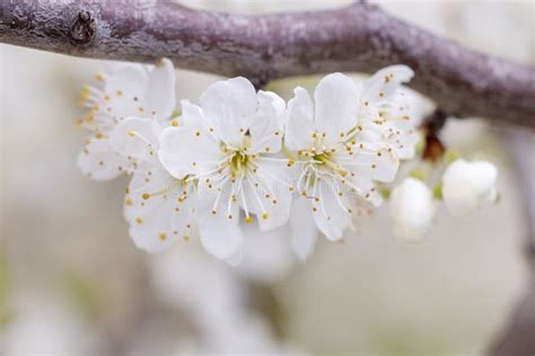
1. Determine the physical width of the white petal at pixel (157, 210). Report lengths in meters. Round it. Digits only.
0.01
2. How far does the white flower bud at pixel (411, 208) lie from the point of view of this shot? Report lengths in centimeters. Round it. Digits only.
18
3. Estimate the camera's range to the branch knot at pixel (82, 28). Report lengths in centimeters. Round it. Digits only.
14
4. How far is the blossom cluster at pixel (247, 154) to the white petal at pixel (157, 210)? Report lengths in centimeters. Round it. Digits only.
2
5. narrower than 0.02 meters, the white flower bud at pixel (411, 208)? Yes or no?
Yes.
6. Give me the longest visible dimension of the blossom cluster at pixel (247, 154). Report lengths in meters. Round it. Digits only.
0.05
